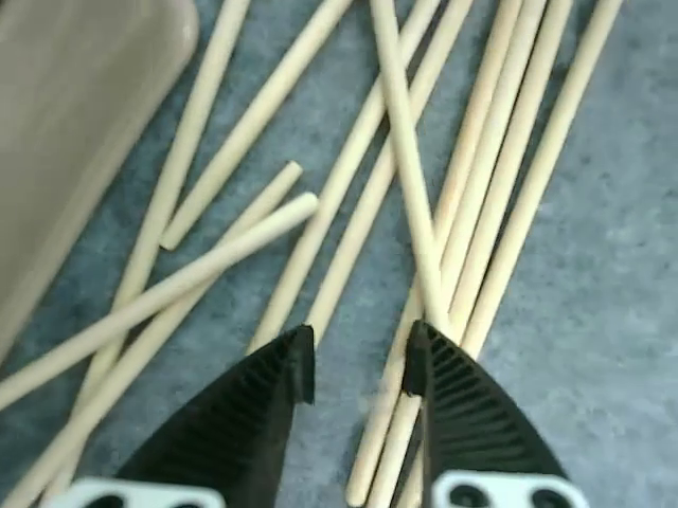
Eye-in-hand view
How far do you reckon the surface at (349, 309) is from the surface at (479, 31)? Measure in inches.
3.4

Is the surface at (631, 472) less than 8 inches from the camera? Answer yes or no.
yes

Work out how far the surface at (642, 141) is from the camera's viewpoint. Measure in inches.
5.4

